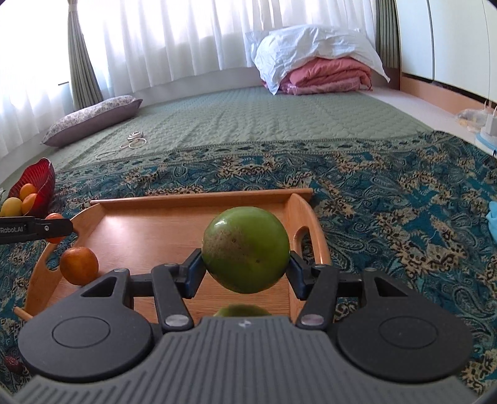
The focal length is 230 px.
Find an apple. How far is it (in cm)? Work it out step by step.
Position in the image: (245, 249)
Edge pixels: (202, 244), (289, 256)
Apparent span = sqrt((289 - 202)^2 + (256 - 244)^2) = 88 px
Real span: about 4.5 cm
Distance = focal length * real span / apparent span = 230 * 4.5 / 88 = 11.8 cm
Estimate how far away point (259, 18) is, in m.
1.168
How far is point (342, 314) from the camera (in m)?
0.168
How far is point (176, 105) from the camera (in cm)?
126.9
